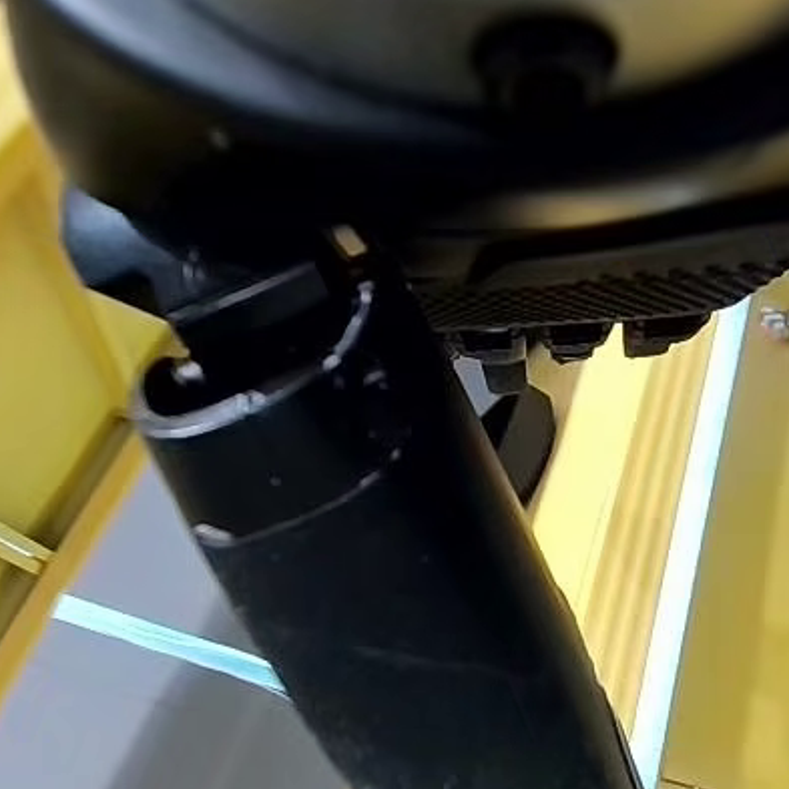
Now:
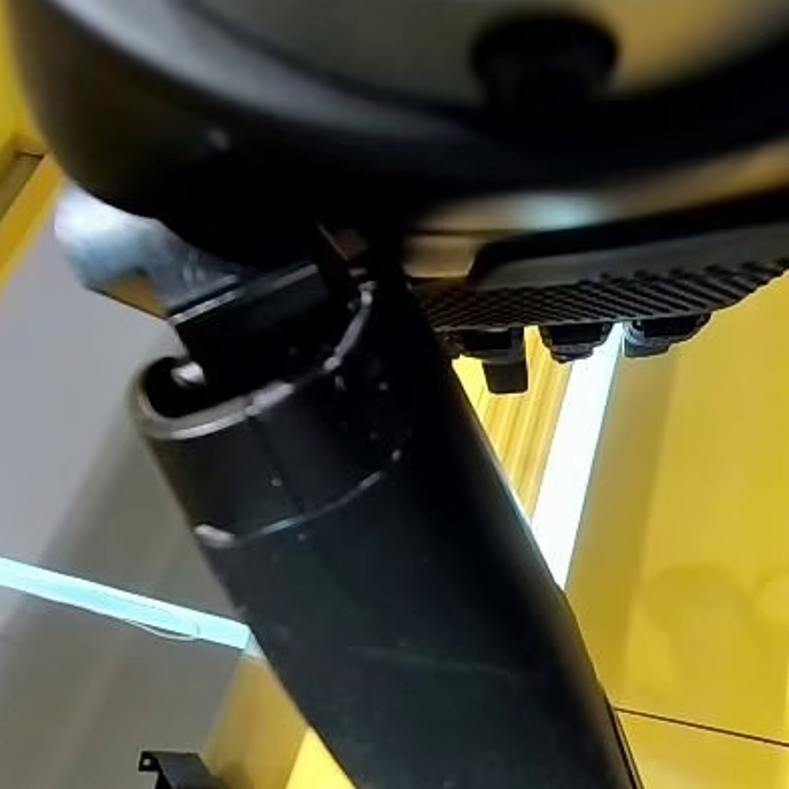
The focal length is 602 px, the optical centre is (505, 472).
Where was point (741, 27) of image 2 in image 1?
on the gripper
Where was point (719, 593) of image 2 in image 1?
out of view
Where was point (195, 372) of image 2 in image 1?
on the gripper
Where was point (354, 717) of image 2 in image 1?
on the gripper
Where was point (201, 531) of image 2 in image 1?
on the gripper
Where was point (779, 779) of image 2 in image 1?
out of view
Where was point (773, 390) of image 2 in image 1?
out of view
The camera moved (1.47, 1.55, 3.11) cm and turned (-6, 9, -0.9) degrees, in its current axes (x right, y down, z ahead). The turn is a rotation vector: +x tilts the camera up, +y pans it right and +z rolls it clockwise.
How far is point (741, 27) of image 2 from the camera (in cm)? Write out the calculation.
Match in image 1: it moves with the camera, so can't triangulate
Depth by eye ≈ 5.1 cm
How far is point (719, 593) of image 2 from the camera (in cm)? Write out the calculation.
Match in image 1: out of view, so can't triangulate
Depth by eye ≈ 58.5 cm
